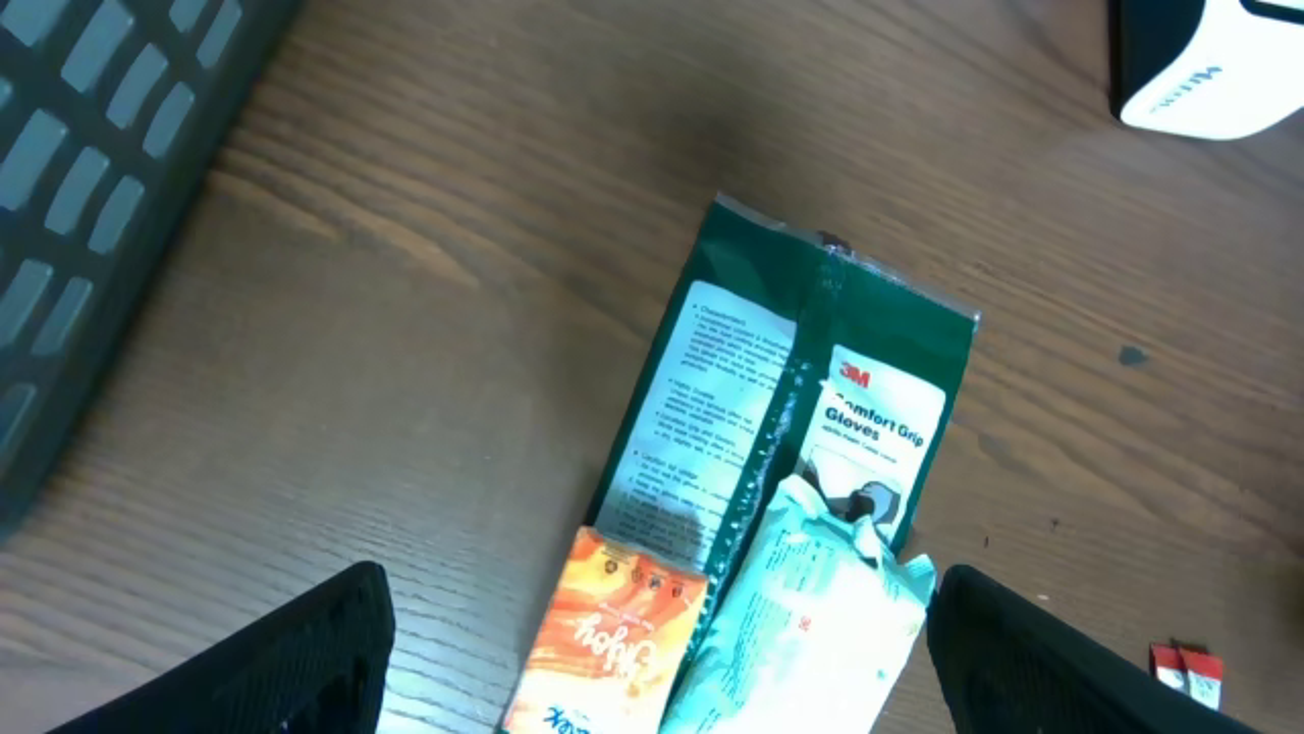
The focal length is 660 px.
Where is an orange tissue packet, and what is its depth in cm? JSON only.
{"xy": [608, 651], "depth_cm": 23.2}
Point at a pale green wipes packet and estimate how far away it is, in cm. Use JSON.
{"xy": [818, 624], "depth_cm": 24.7}
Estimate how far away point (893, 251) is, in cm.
31.8
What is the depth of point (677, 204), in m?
0.302
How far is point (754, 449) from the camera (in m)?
0.279
